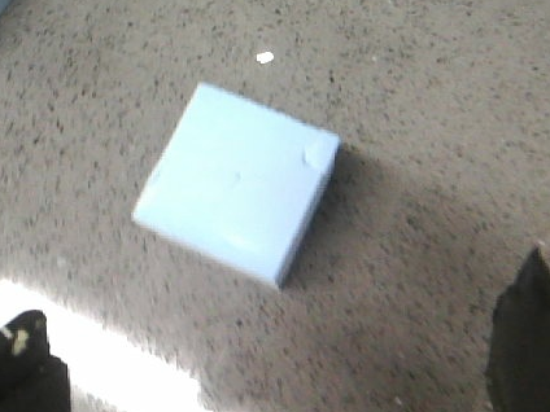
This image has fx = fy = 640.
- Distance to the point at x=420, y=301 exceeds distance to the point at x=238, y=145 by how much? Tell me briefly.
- Just about 4.8 cm.
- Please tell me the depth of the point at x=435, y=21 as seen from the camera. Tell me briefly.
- Approximately 31.0 cm.
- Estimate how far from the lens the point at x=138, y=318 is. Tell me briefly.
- Roughly 28.9 cm.
